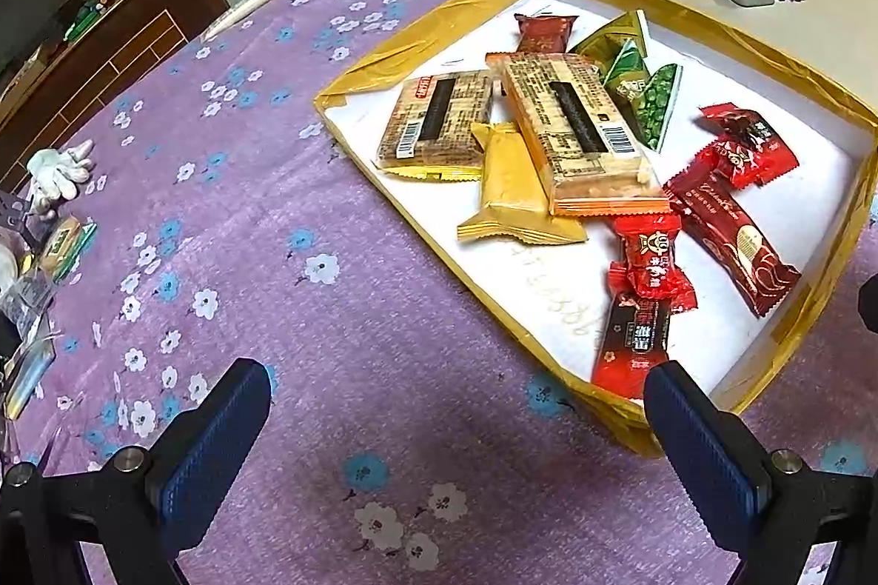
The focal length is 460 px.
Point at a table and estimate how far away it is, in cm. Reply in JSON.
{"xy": [426, 361], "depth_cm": 22.5}
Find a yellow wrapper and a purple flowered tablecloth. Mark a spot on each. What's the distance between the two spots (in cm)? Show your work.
Yellow wrapper: at (513, 193), depth ≈ 22.3 cm
Purple flowered tablecloth: at (314, 327), depth ≈ 25.3 cm
Offset across the image ≈ 13.4 cm
Depth offset = 25.3 - 22.3 = 3.0 cm
Distance = √(offset across the image² + depth offset²) = √(13.4² + 3.0²) = 13.7 cm
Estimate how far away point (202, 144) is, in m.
0.405
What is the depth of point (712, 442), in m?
0.071
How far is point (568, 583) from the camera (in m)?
0.145
